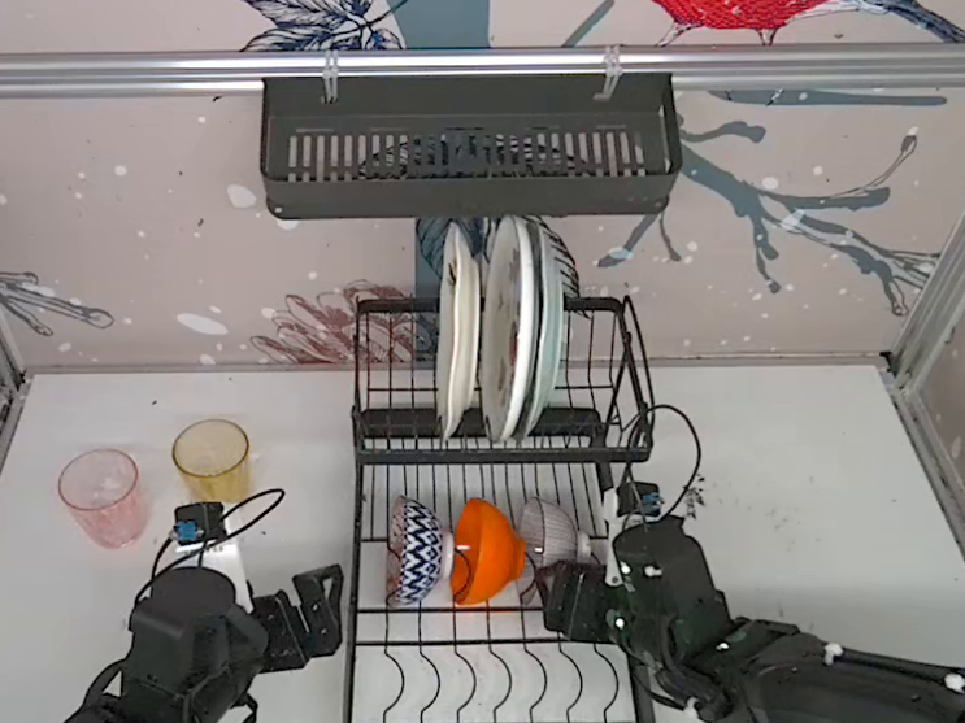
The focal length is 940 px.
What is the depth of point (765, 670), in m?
0.635
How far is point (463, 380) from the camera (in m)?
0.779
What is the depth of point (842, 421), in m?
1.190
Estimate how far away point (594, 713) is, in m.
0.917
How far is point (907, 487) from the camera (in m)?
1.123
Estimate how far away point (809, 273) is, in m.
1.172
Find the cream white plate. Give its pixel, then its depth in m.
(459, 290), 0.761 m
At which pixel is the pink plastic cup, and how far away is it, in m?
(107, 502), 1.002 m
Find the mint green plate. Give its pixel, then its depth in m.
(533, 274), 0.767 m
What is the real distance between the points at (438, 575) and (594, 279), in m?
0.466
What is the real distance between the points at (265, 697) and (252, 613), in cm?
6.7
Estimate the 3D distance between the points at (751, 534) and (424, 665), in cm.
41.9
